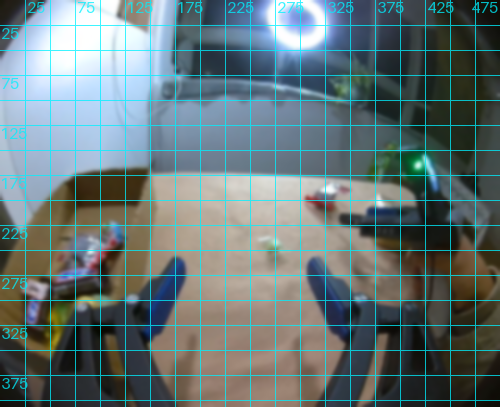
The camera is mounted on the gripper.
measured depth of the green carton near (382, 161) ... 825 millimetres
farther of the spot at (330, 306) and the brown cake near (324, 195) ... the brown cake near (324, 195)
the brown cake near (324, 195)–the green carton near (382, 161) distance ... 835 millimetres
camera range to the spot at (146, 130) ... 607 millimetres
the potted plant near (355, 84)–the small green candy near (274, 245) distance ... 845 millimetres
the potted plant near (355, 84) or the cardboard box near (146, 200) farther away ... the potted plant
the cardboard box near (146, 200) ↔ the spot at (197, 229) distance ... 79 millimetres
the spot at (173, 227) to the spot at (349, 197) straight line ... 342 millimetres
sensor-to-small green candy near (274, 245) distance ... 228 millimetres
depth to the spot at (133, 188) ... 255 millimetres
